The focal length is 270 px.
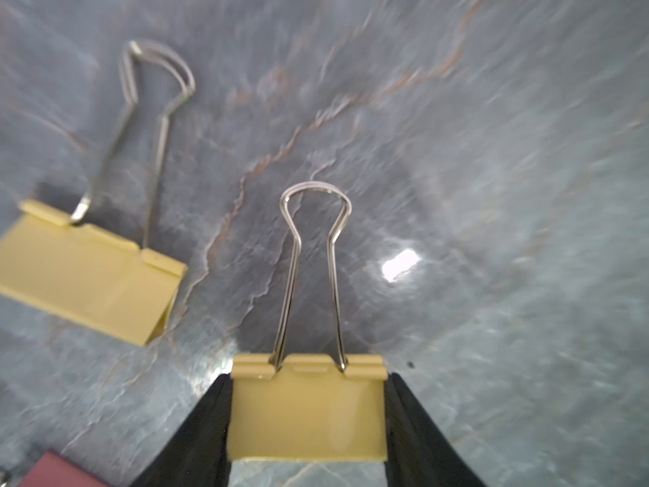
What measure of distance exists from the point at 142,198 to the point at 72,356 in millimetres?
67

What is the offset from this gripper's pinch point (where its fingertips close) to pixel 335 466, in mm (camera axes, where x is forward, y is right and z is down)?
(30, 11, 45)

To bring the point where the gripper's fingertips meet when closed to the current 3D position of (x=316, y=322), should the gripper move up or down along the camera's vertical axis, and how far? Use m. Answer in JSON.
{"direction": "up", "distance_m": 0.021}

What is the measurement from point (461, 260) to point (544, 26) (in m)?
0.07

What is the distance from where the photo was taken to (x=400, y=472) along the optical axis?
0.235 feet

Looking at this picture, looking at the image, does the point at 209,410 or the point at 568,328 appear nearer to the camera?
the point at 209,410

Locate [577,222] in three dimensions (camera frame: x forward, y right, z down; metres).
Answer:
(0.102, 0.088, -0.007)

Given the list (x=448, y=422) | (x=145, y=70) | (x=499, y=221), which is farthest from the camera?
(x=448, y=422)

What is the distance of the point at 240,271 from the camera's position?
9.5 centimetres

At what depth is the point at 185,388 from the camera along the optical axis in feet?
0.35

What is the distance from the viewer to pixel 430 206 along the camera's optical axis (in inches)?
3.76

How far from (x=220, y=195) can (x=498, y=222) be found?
0.10m

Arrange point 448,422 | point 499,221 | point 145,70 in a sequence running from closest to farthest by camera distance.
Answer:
point 145,70 → point 499,221 → point 448,422

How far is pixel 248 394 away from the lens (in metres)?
0.08

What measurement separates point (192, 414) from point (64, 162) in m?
0.08

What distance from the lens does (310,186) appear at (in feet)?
0.29

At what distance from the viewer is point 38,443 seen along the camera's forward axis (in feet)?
0.35

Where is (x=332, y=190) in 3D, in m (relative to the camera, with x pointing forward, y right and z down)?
(0.090, 0.002, -0.016)

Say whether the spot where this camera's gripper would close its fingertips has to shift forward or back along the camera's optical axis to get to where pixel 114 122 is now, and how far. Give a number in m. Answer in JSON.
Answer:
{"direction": "back", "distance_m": 0.018}

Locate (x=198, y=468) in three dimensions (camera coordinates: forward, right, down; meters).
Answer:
(0.067, -0.032, 0.052)

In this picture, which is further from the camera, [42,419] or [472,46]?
[42,419]

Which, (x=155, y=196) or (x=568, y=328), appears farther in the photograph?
(x=568, y=328)

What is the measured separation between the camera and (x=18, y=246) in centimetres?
7.4

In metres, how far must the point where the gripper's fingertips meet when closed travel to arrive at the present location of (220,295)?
0.04

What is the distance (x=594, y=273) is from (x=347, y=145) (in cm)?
10.3

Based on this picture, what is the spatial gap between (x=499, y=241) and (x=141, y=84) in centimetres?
12.6

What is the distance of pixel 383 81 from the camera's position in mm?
83
